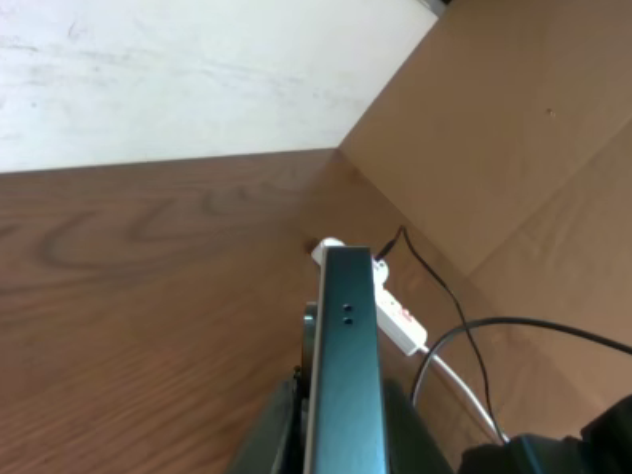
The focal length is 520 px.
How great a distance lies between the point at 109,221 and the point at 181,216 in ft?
0.325

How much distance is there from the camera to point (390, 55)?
39.88 inches

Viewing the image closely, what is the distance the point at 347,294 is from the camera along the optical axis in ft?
0.333

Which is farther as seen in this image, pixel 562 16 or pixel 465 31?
pixel 465 31

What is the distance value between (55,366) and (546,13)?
967 millimetres

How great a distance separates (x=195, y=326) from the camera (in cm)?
53.3

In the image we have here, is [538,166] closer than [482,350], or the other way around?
[482,350]

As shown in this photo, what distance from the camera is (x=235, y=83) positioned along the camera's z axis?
704 mm

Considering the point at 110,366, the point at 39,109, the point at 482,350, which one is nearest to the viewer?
the point at 110,366

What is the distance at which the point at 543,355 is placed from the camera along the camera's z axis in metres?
1.066

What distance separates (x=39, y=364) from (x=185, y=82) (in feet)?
1.180

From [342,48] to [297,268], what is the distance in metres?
0.378

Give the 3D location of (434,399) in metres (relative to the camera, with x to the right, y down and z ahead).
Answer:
(0.162, 0.220, 0.699)

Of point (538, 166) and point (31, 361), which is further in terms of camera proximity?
point (538, 166)

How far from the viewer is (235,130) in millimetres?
801

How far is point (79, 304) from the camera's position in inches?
18.38

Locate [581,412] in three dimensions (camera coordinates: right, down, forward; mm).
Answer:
(517, 342, 978)

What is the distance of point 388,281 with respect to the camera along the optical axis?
87.3 cm

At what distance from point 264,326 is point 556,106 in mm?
722

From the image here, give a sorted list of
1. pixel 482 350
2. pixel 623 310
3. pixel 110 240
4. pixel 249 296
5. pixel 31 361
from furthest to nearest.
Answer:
1. pixel 623 310
2. pixel 482 350
3. pixel 249 296
4. pixel 110 240
5. pixel 31 361

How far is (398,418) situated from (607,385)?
1139 millimetres

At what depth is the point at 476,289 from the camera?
110.3 cm

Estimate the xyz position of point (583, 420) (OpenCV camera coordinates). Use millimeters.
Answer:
(507, 348, 952)
